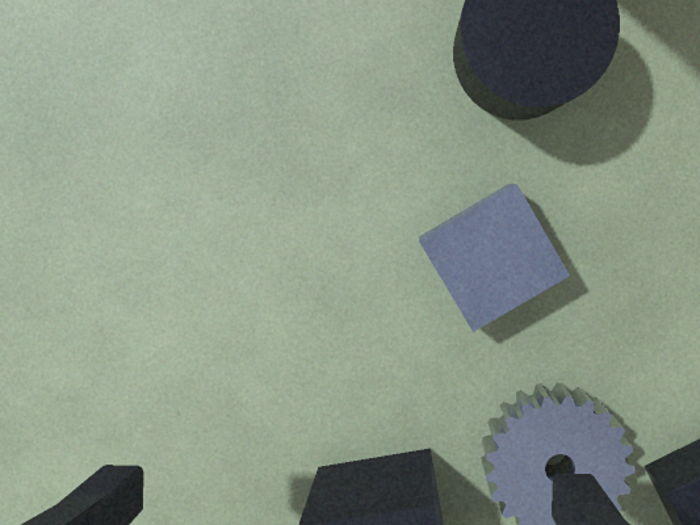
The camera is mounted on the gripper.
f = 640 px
Question: How far do the fingertips need to slide left or right to match up with the gear?
Answer: 4.9 centimetres to the right

Question: With a tolerance of 4 centimetres, is the gripper pointed at the block at (x=493, y=256)?
Answer: no

Question: How far off is the block at (x=374, y=508) from the hand's fingertips?
Answer: 2.5 centimetres

